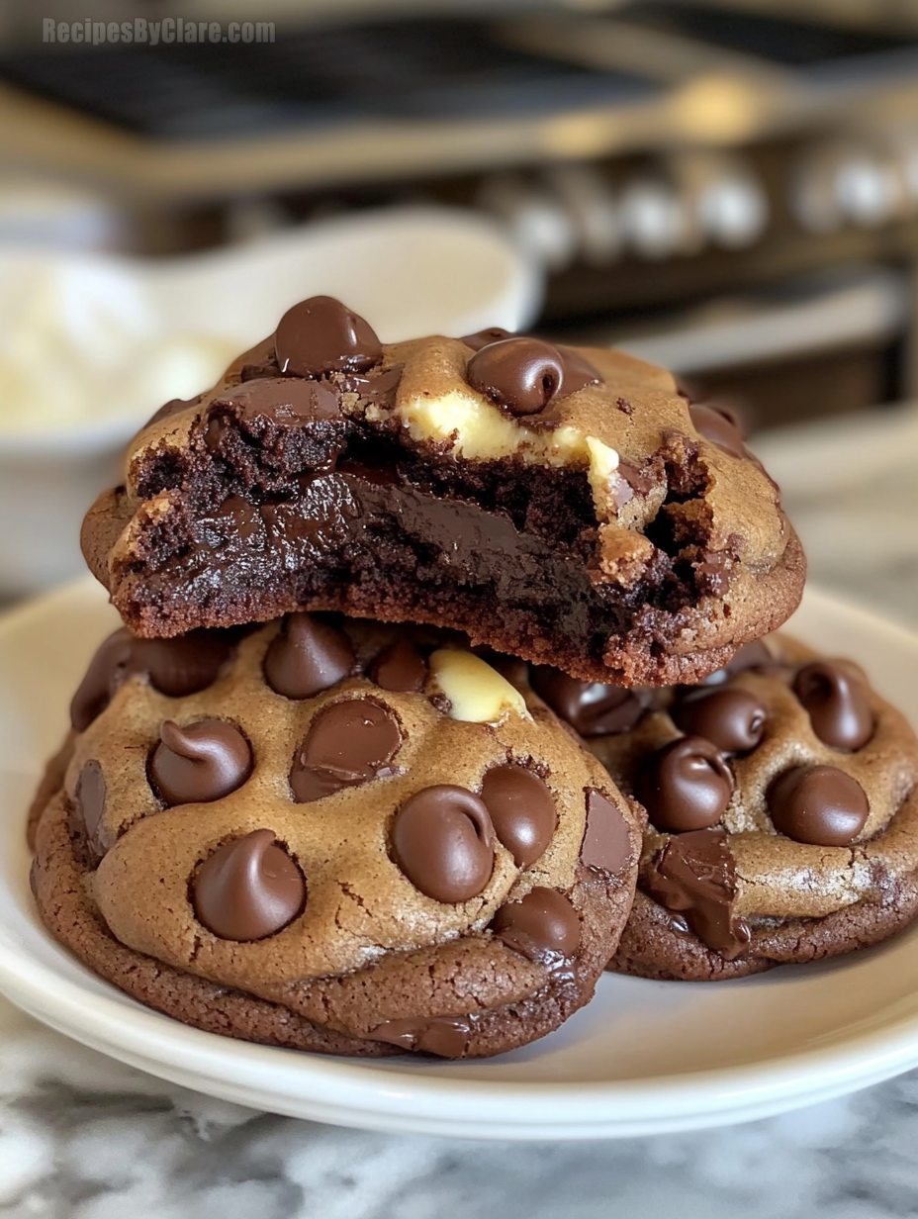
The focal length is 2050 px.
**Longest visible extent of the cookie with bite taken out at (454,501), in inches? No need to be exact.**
Around 3 in

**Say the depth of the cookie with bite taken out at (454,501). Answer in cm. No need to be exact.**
Around 26 cm

